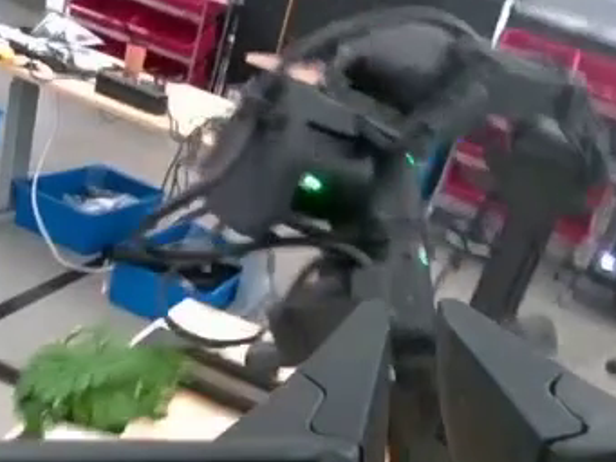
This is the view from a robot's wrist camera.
How far should the hand move laterally to line up with the small potted plant in m? No need to be exact.
Answer:
left: 0.22
Compute the up-down displacement of the small potted plant from the gripper's pointing axis in the gripper frame. [m] No need to be exact.
Answer:
down: 0.23
Work out how far the small potted plant is from the camera's viewpoint. [m] No need to be exact.
Answer:
0.48
